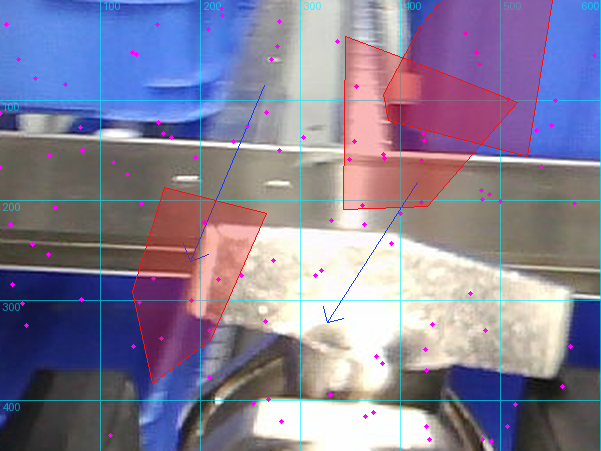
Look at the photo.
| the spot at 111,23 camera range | 0.550 m |
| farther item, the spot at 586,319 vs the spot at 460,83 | The spot at 586,319 |
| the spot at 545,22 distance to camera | 0.496 m |
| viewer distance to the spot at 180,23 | 0.553 m |
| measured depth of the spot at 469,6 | 0.494 m |
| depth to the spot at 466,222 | 0.555 m |
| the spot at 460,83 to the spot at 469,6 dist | 0.049 m |
